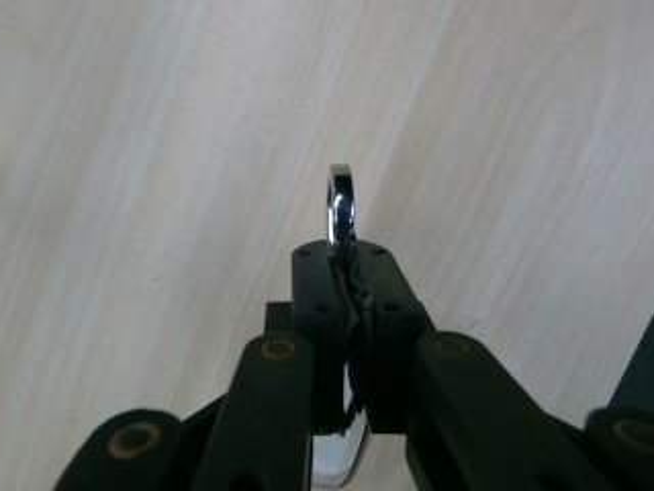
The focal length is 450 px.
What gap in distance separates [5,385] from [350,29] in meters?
0.19

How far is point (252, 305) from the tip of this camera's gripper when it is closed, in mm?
60

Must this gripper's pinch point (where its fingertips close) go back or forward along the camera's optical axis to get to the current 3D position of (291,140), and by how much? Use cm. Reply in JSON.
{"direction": "forward", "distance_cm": 4.3}

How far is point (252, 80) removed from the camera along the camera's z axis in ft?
0.51

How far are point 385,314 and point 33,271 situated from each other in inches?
5.73

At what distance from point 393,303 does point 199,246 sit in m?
0.10

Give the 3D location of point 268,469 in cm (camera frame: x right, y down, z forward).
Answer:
(-0.7, 2.5, 4.9)

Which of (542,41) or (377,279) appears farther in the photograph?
(542,41)

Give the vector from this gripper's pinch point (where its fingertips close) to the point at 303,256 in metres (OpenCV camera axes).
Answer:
(-0.009, -0.005, 0.001)

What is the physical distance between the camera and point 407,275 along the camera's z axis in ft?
0.53

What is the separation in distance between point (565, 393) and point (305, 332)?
13.3 centimetres

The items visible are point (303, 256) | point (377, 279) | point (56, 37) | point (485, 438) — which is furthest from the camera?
point (56, 37)

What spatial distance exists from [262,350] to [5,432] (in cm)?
16.1

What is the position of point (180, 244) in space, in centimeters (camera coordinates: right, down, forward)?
(-5.4, 0.0, 16.0)

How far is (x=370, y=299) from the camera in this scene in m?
0.09

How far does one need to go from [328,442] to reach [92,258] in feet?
0.37

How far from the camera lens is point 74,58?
0.15m

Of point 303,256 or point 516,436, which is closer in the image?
point 516,436

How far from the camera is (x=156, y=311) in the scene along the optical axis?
6.41 inches

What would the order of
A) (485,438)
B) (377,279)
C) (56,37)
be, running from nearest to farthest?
(485,438) → (377,279) → (56,37)

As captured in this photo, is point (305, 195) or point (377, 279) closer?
point (377, 279)

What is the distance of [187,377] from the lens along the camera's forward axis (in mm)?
166

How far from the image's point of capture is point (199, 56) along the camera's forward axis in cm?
15.3

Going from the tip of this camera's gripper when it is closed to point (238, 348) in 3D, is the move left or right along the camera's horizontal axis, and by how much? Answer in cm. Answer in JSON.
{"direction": "left", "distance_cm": 3.7}

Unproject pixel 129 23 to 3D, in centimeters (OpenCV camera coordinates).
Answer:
(-6.9, -7.8, 15.1)

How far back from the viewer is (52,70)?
0.501ft

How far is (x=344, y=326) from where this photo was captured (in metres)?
0.09
